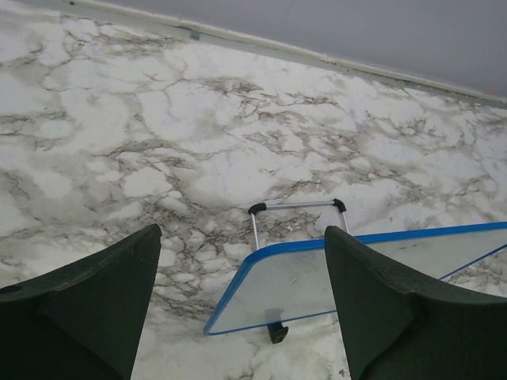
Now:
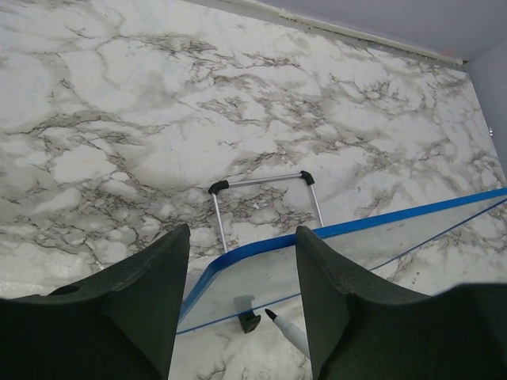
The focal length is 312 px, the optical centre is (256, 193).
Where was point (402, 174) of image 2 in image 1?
[437, 208]
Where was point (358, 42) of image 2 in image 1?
[395, 82]
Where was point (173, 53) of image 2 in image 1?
[225, 93]
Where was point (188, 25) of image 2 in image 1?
[239, 70]
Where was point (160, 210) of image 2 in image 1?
[205, 225]
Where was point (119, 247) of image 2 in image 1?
[169, 254]
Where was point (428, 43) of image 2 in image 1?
[468, 83]
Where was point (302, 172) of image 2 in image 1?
[334, 200]
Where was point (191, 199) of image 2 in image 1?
[232, 217]
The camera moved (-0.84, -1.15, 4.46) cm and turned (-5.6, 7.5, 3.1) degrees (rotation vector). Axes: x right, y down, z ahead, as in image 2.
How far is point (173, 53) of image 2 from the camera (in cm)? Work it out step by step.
In image 1: (225, 93)
Lens distortion: small
Without the rotation = (225, 93) rotated by (5.6, -7.5, -3.1) degrees = (174, 58)
Shift in y = 58 - 53 = 5 px, too small to triangulate
Estimated depth ~ 40.8 cm
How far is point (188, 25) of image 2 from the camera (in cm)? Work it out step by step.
In image 1: (239, 70)
Lens distortion: small
Without the rotation = (239, 70) rotated by (5.6, -7.5, -3.1) degrees = (188, 33)
Shift in y = 33 - 25 = 8 px, too small to triangulate
Estimated depth ~ 43.1 cm
